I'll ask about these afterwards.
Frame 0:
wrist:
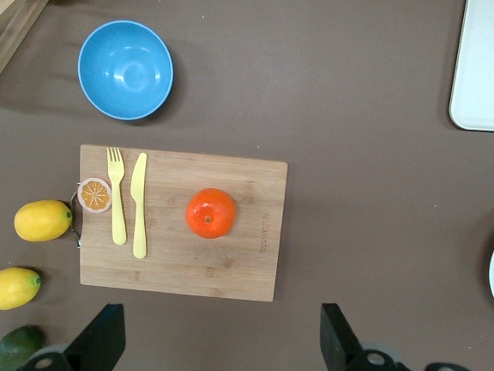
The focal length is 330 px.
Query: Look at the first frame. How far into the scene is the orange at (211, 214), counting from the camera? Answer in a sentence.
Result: As far as I can tell, the orange at (211, 214) is 48 centimetres from the camera.
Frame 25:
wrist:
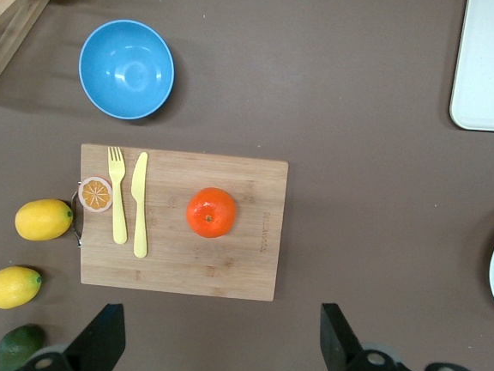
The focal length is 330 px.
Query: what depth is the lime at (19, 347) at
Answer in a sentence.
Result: The depth at the lime at (19, 347) is 53 centimetres.
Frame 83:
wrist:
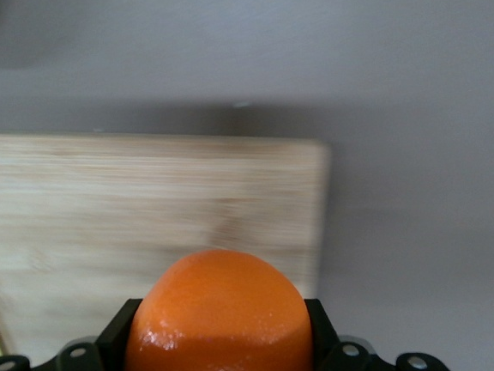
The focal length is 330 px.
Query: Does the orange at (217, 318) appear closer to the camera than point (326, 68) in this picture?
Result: Yes
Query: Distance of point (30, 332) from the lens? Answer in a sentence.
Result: Point (30, 332) is at a depth of 23 centimetres.
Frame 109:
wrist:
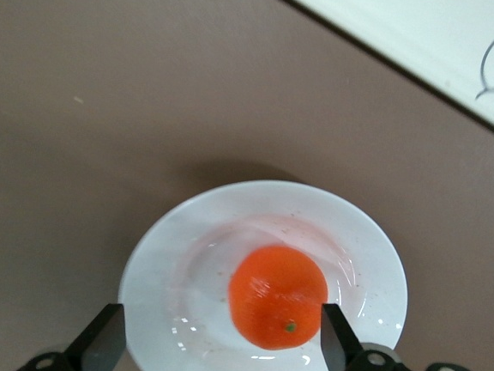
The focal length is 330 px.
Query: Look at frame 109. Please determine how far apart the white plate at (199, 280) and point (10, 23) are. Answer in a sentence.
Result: The actual distance between the white plate at (199, 280) and point (10, 23) is close to 23 centimetres.
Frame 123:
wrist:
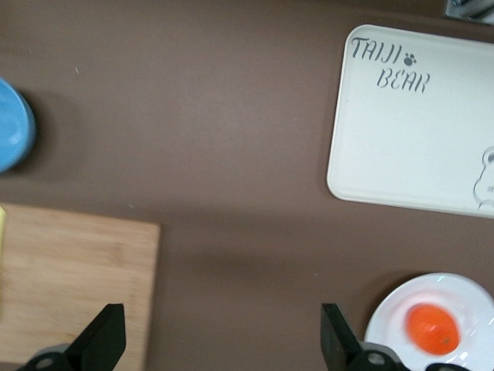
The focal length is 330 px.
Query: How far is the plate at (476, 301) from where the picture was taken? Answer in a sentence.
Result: The photo places the plate at (476, 301) at a depth of 55 centimetres.
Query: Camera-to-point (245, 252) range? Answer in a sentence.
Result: Measured from the camera, point (245, 252) is 52 centimetres away.
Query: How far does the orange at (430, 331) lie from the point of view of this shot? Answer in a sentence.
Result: The estimated depth of the orange at (430, 331) from the camera is 52 centimetres.
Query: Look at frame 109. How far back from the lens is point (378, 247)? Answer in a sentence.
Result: From the lens, point (378, 247) is about 27 centimetres away.
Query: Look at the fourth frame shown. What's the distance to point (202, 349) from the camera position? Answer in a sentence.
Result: As far as I can tell, point (202, 349) is 30 centimetres from the camera.
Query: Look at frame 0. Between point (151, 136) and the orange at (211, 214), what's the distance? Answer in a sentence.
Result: The straight-line distance between point (151, 136) and the orange at (211, 214) is 16 centimetres.
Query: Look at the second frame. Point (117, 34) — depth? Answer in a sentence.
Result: The depth of point (117, 34) is 47 centimetres.
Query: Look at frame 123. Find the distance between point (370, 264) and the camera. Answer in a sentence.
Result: The distance from the camera to point (370, 264) is 54 centimetres.
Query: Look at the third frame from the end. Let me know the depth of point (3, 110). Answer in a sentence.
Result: The depth at point (3, 110) is 19 centimetres.
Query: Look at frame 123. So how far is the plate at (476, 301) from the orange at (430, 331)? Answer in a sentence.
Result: The straight-line distance between the plate at (476, 301) and the orange at (430, 331) is 10 centimetres.
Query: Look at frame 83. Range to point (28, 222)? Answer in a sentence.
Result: The z-distance from the camera to point (28, 222) is 20 centimetres.
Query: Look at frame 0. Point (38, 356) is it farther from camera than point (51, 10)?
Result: No
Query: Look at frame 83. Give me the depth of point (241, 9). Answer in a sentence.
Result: The range from the camera to point (241, 9) is 18 centimetres.
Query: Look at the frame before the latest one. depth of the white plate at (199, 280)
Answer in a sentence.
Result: The white plate at (199, 280) lies at roughly 28 centimetres from the camera.
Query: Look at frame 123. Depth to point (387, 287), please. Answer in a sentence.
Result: The distance between the lens and point (387, 287) is 55 centimetres.
